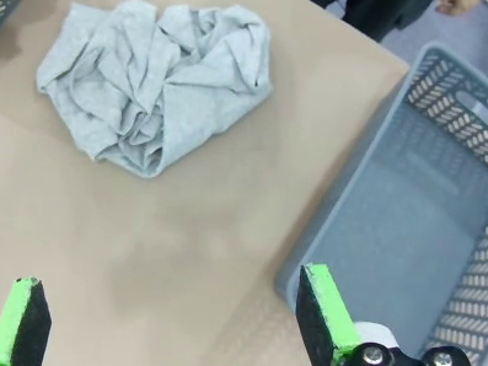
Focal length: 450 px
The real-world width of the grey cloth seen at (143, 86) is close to 26.7 cm.
